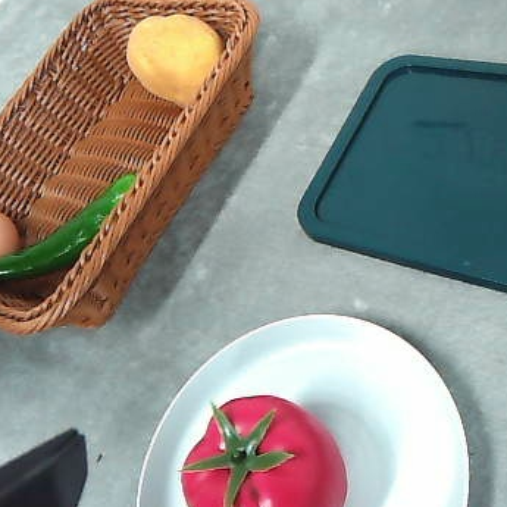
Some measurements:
Q: Does the long green chilli pepper located at 46,250 lie left or right of the jaws? Use a full sentence.
A: For alignment with the long green chilli pepper located at 46,250, the direction of travel is left.
Q: Can you tell how far the long green chilli pepper located at 46,250 is from the camera in cm? Use a full sentence.
A: The long green chilli pepper located at 46,250 has a depth from the camera of 45.9 centimetres.
